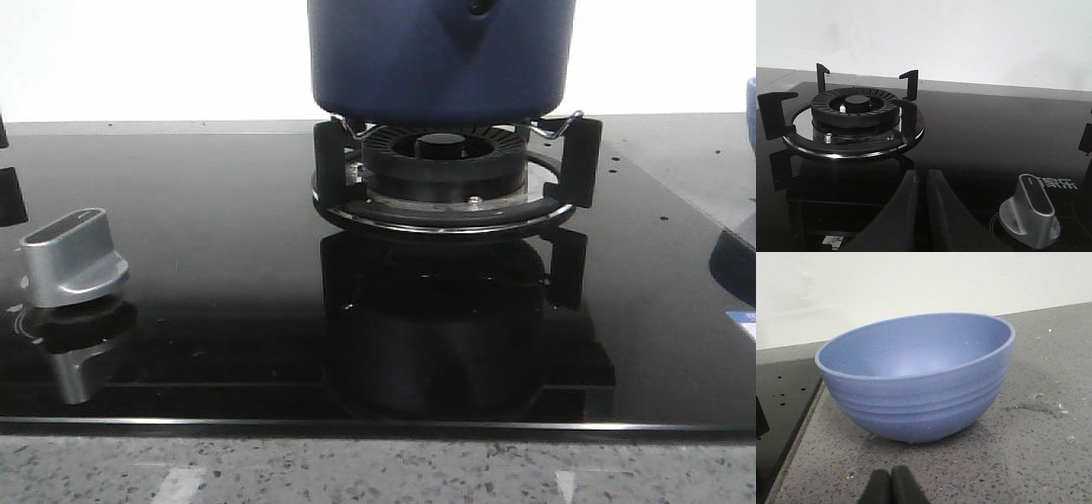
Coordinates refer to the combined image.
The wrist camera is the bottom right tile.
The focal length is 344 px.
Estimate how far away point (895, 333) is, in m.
0.34
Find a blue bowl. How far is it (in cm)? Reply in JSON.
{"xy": [918, 376], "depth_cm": 20.3}
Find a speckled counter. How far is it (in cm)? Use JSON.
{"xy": [1017, 470], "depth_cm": 22.5}
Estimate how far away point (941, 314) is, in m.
0.33
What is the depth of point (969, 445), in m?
0.26
